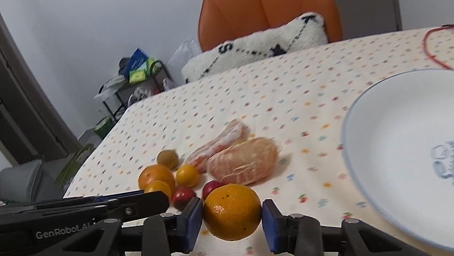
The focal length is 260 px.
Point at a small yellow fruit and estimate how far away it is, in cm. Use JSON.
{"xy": [156, 183], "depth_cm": 24.7}
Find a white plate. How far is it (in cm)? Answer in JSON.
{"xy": [422, 136], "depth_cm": 19.5}
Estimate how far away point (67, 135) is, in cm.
244.0
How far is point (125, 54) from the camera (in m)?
1.993
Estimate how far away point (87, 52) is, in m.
2.017
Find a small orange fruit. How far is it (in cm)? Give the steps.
Pixel: (187, 173)
Opposite edges: (175, 175), (199, 175)
Apparent size = 199 - 175 = 24 px
Physical size ~ 2.6 cm
Depth = focal length * physical size / apparent size = 260 * 2.6 / 24 = 28.2 cm
